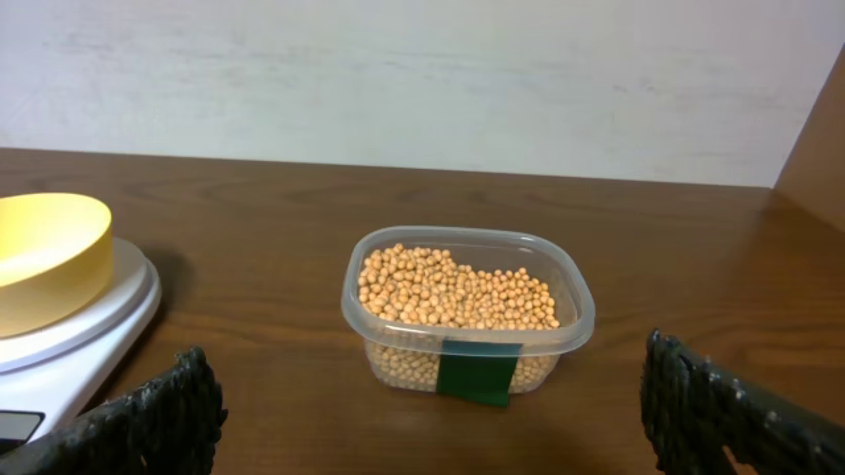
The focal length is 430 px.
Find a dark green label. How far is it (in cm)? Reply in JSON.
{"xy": [475, 372], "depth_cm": 27.1}
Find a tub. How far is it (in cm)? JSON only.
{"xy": [465, 236], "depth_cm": 33.6}
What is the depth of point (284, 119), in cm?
58.3
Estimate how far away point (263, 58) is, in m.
0.542
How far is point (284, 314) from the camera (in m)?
0.349
